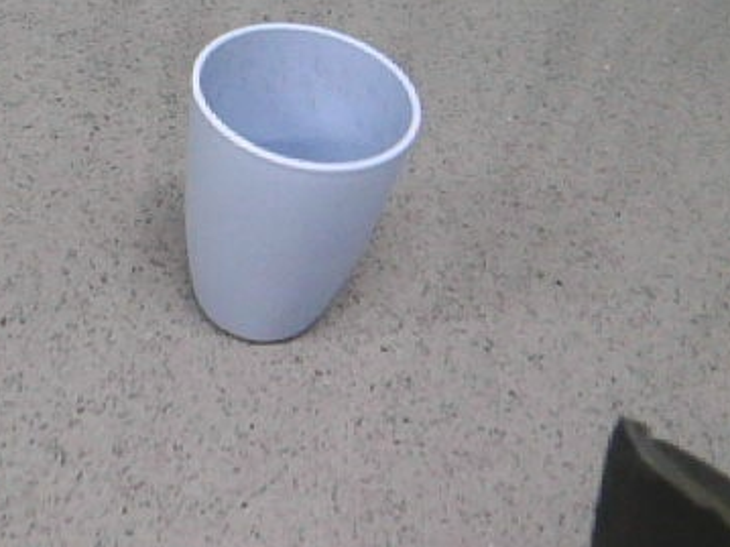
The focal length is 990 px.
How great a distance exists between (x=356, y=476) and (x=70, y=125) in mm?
215

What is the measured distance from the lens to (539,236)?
18.66 inches

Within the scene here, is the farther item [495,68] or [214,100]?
[495,68]

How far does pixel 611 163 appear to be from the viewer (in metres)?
0.526

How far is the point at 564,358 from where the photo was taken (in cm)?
42.5

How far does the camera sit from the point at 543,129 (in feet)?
1.752

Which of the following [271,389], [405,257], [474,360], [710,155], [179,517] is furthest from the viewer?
[710,155]

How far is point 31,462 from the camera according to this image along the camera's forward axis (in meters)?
0.332

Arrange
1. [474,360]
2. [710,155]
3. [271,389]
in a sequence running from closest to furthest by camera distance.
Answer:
[271,389] < [474,360] < [710,155]

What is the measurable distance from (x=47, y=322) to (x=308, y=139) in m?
0.123

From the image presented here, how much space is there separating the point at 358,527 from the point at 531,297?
14.6cm

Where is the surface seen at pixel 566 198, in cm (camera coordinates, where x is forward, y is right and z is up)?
(49.8, 9.7, 3.7)

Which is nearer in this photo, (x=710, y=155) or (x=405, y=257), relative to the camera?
(x=405, y=257)

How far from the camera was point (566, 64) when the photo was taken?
582mm

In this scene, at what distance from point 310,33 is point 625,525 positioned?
281mm

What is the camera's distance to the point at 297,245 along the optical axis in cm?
33.5

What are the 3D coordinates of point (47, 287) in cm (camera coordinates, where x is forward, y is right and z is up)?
(38.4, -12.5, -0.6)

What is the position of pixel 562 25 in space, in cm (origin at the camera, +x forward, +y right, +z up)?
(61.0, 11.6, 14.8)

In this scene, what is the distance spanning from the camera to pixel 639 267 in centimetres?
47.5

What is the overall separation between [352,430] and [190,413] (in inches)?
2.41

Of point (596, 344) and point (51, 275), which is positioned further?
point (596, 344)

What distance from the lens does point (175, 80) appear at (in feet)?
1.610

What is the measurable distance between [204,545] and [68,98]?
0.236 m
